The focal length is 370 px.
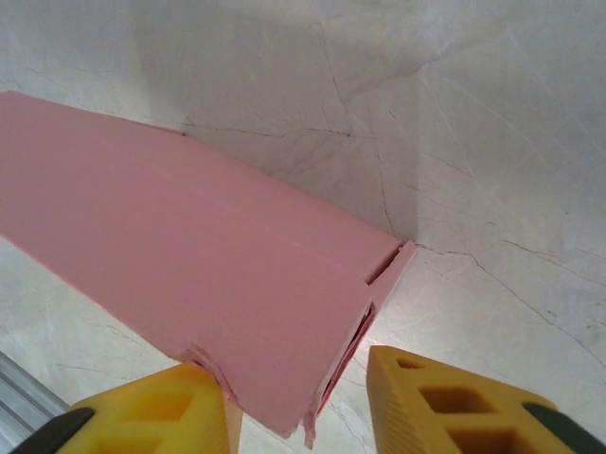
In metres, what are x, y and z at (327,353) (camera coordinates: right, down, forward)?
(0.006, 0.027, 0.081)

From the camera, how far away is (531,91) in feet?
0.515

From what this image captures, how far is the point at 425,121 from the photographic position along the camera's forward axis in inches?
6.87

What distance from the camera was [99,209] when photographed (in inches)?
4.09

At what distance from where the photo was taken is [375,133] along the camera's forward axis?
0.184m

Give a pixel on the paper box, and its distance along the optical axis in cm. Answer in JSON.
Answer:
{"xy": [189, 256], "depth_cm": 9.5}

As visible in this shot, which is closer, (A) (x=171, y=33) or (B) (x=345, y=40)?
(B) (x=345, y=40)

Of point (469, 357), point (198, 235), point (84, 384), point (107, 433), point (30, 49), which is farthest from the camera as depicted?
point (84, 384)

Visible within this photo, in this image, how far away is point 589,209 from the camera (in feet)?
0.509

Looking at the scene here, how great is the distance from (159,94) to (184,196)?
15.5 centimetres

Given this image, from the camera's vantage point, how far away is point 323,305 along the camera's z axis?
0.086 metres

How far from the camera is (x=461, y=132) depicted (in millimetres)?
169

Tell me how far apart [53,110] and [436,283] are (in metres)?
0.178

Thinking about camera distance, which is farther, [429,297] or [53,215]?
[429,297]

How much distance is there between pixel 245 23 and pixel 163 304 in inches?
6.81

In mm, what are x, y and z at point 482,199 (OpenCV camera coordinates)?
(84, -13, 170)

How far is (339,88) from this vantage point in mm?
188

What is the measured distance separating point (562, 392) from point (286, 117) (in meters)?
0.188
